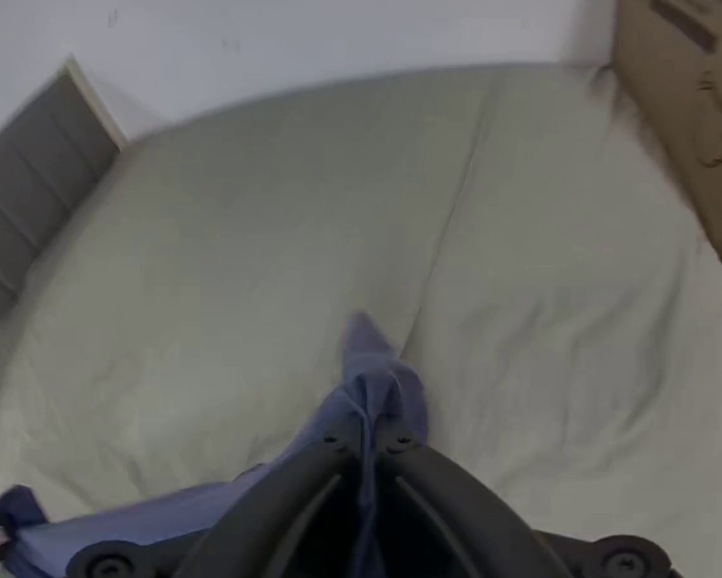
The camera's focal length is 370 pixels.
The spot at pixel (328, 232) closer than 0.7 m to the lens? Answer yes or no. yes
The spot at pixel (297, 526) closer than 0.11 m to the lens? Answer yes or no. yes
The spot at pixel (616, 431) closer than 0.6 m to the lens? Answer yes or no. yes
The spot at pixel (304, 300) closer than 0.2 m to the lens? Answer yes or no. no
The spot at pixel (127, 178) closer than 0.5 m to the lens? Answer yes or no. no
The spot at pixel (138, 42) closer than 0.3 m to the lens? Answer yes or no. no
